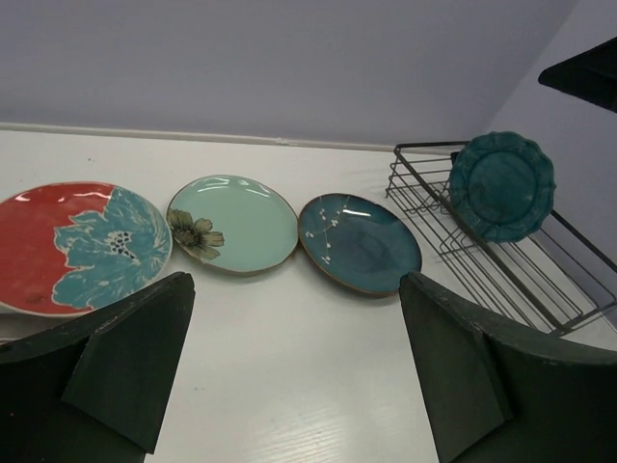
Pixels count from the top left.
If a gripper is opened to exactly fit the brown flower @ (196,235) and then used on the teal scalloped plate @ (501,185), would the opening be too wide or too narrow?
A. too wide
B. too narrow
B. too narrow

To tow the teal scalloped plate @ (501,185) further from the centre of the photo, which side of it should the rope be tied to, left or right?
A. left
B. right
B. right

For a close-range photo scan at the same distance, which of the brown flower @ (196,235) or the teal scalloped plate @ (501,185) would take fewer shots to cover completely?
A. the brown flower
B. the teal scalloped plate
A. the brown flower

